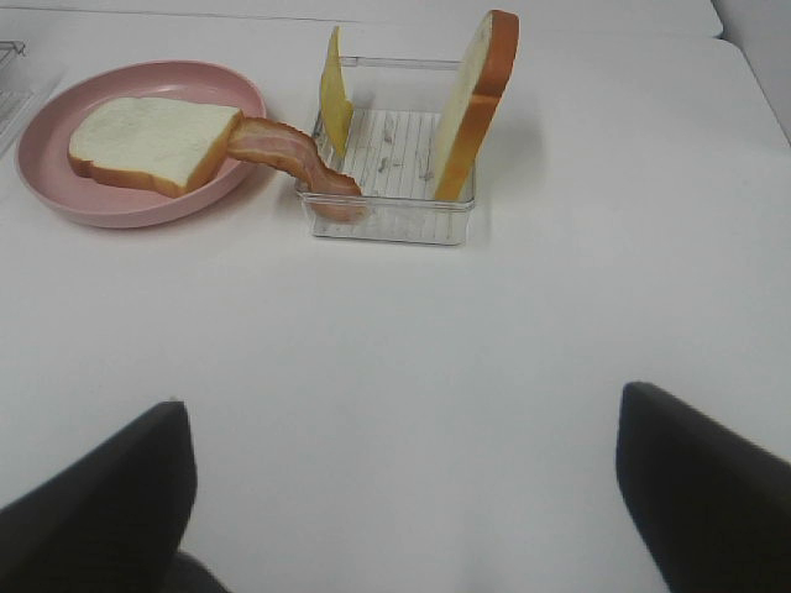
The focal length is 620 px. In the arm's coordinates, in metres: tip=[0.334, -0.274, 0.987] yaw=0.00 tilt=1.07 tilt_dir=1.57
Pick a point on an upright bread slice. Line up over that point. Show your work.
Upright bread slice: pixel (471, 111)
Where the gripper would land: below the image
Gap right in the image ≈ 0.057 m
Gap up in the image ≈ 0.300 m
Image right, in the arm's axes = (cos(yaw), sin(yaw)) = (cos(0.00), sin(0.00)) = (1.000, 0.000)
Image up, in the arm's axes = (-sin(yaw), cos(yaw)) = (0.000, 1.000)
Move = gap right × image right + gap up × image up = 0.057 × (1.000, 0.000) + 0.300 × (0.000, 1.000) = (0.057, 0.300) m
Goal = tip + move = (0.334, -0.274) + (0.057, 0.300) = (0.391, 0.026) m
Distance to move = √(0.057² + 0.300²) = 0.305 m
Lined up before moving (within 0.02 m)? 0.305 ≥ 0.02, so no
